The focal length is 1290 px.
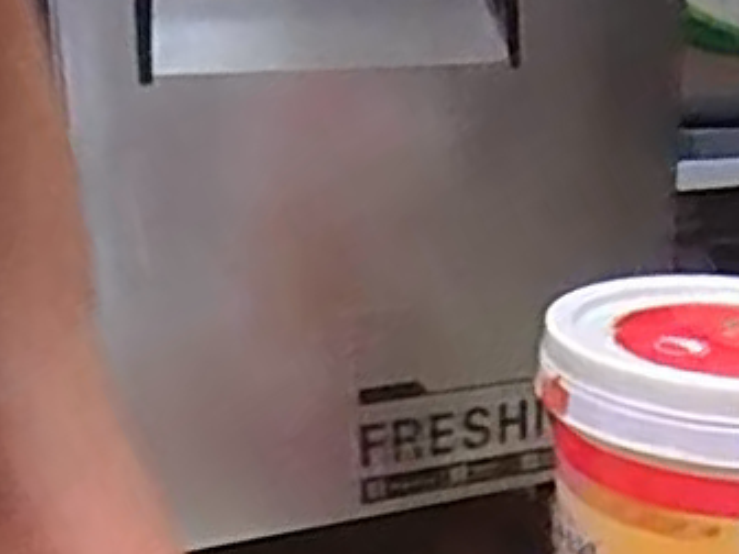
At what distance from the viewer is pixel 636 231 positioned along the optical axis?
1251mm

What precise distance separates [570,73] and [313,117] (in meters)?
0.284

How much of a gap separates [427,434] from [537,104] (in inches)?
14.27

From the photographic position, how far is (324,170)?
138.9 centimetres

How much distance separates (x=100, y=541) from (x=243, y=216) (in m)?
1.116

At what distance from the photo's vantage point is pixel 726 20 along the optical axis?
1647mm

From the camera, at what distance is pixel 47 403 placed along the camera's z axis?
0.311 m

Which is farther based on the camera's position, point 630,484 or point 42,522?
point 630,484

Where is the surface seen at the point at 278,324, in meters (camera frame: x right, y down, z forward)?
(-0.094, 0.050, 1.382)

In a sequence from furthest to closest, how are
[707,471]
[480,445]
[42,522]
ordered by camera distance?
[480,445] > [707,471] > [42,522]

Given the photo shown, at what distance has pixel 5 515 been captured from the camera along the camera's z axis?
30.2cm

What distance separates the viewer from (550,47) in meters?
1.316

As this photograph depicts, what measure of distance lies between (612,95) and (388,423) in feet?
1.301

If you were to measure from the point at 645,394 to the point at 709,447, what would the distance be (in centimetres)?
4.7

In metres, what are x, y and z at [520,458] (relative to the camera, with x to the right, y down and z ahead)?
(0.146, 0.176, 1.240)

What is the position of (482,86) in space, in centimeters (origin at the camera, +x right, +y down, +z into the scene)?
(11.8, -19.7, 134.3)

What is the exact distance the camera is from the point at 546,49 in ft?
4.323

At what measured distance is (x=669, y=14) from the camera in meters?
1.238

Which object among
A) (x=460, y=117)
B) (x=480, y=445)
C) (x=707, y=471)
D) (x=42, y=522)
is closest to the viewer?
(x=42, y=522)

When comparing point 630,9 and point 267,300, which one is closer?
point 630,9

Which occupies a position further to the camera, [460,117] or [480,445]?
[460,117]

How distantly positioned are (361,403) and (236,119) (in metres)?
0.391

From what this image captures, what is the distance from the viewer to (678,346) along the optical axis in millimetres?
805
